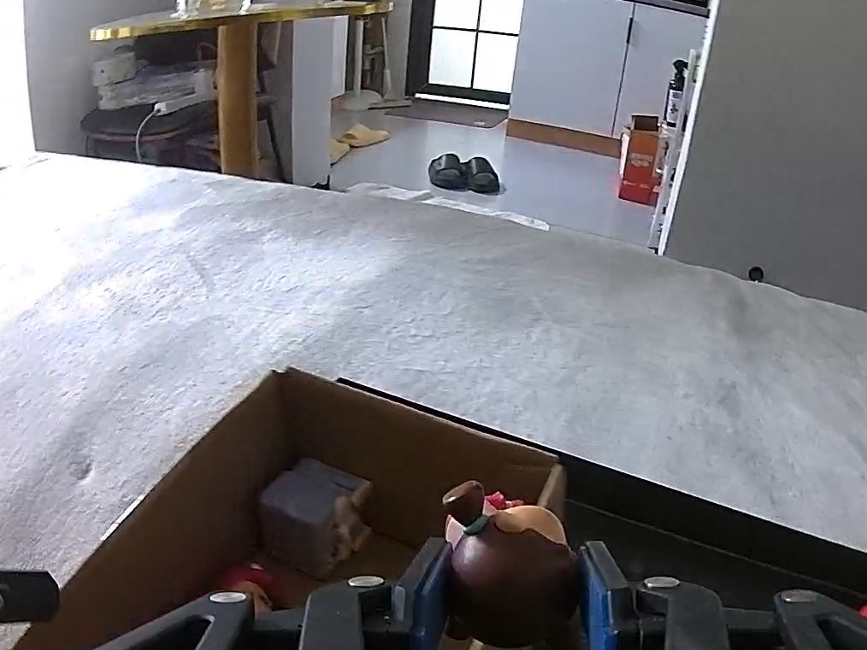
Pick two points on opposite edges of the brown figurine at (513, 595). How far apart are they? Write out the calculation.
Actual span ≈ 2.8 cm
Opposite edges: (510, 508), (516, 646)
Span in pixels = √((516 - 510)² + (646 - 508)²) = 138 px
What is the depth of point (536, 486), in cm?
27.9
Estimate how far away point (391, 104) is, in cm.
299.4
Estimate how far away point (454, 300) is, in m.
0.59
